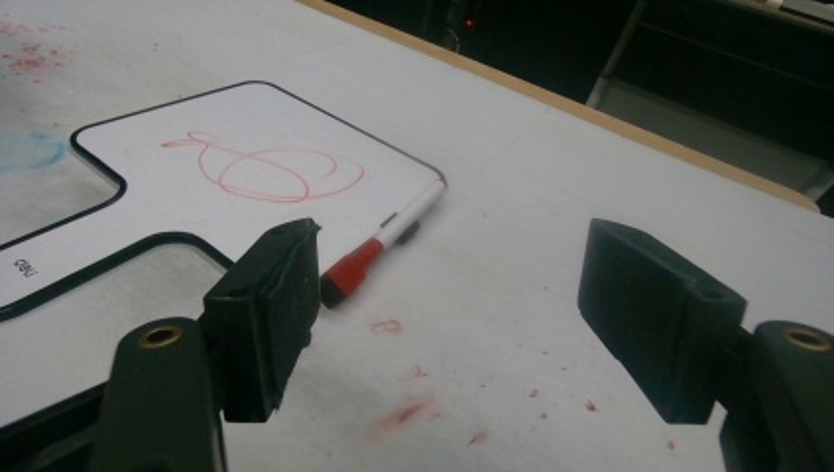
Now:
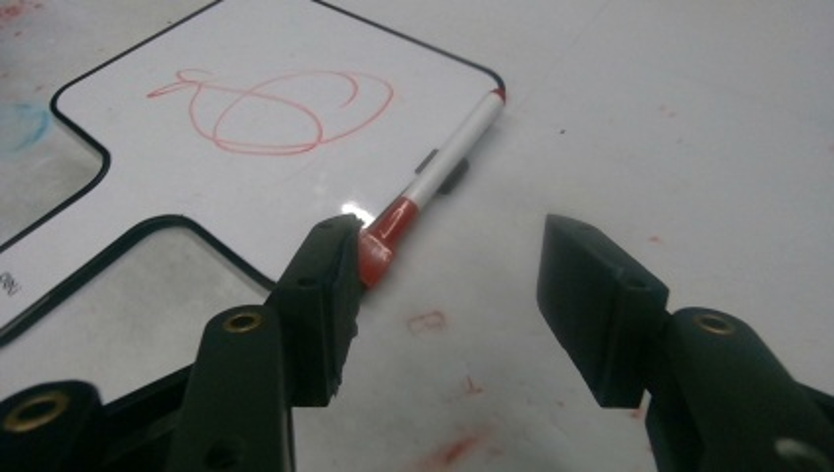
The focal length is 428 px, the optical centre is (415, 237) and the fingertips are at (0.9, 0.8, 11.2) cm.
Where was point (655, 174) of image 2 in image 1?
[547, 249]
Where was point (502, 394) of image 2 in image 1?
[441, 377]
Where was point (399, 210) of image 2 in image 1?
[372, 245]
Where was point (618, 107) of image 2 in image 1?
[523, 205]
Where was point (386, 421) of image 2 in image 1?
[354, 392]
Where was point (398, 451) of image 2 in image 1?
[363, 412]
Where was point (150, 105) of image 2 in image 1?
[163, 152]
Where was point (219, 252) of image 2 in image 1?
[220, 265]
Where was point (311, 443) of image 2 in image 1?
[295, 403]
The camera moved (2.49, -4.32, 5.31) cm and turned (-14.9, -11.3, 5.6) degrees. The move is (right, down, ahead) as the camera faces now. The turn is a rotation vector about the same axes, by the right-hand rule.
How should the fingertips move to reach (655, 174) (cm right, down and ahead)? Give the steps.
Match in image 1: (547, 249)
Lens distortion: small
Corrected for the turn = (547, 249) rotated by (14.9, 11.3, -5.6) degrees = (648, 112)
Shift in y = 112 - 174 = -62 px
Pixels from centre = 112 - 237 = -125 px
Depth = (focal length · move down - pixels from centre · move ahead) / shift = (428 · (-4.32) - (-125) · 5.31) / (-62) = (-1848.96 - (-663.75)) / (-62) = -1185.21 / (-62) = 19.1 cm
Right of the camera ≈ 10.8 cm
Down from the camera ≈ -2.9 cm
Offset = (right, down, depth) - fingertips = (10.8, -2.9, 19.1) - (0.9, 0.8, 11.2) = (9.9, -3.7, 7.9) cm
Between the fingers? no
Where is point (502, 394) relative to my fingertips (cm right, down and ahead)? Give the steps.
Match in image 1: (441, 377)
Lens distortion: small
Corrected for the turn = (441, 377) rotated by (14.9, 11.3, -5.6) degrees = (533, 256)
Shift in y = 256 - 394 = -138 px
Pixels from centre = 256 - 237 = 19 px
Depth = (focal length · move down - pixels from centre · move ahead) / shift = (428 · (-4.32) - 19 · 5.31) / (-138) = (-1848.96 - 100.89) / (-138) = -1949.85 / (-138) = 14.1 cm
Right of the camera = (x - centre x) · depth / focal length = (502 - 415) · 14.1 / 428 = 2.9 cm
Down from the camera = (y - centre y) · depth / focal length = (394 - 237) · 14.1 / 428 = 5.2 cm
Offset = (right, down, depth) - fingertips = (2.9, 5.2, 14.1) - (0.9, 0.8, 11.2) = (2.0, 4.4, 2.9) cm
Between the fingers? no
